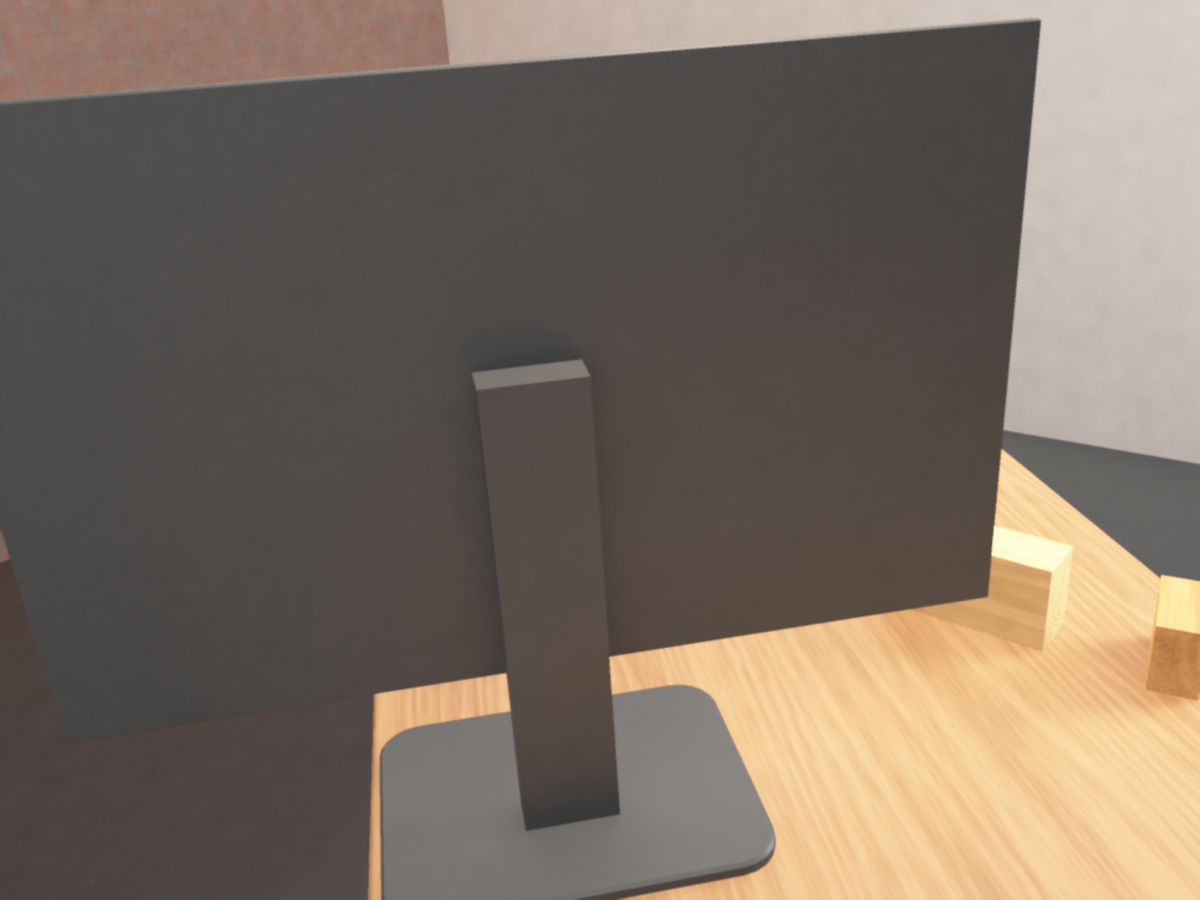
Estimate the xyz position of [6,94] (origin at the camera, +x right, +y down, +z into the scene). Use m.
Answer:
(-1.412, -0.846, 2.705)

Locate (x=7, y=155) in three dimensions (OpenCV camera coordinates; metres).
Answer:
(-0.253, -0.126, 0.486)

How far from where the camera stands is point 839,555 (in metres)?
0.645

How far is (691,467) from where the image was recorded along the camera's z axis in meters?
0.606

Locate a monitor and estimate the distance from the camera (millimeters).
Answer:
[455, 283], 543 millimeters

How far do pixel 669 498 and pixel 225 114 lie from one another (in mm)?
288

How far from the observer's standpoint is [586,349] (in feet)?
1.865

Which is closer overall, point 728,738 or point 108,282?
point 108,282

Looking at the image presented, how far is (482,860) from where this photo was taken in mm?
630

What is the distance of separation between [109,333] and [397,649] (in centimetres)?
22.0

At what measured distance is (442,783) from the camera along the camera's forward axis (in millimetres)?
690

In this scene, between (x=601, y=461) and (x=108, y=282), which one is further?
(x=601, y=461)

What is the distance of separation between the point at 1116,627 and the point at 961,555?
0.230 meters

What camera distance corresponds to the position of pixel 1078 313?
304.3 centimetres

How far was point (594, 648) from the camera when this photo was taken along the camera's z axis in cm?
60.8

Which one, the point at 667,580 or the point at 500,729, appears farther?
the point at 500,729

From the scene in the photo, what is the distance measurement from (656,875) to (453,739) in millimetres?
175

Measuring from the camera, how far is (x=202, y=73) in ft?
10.272
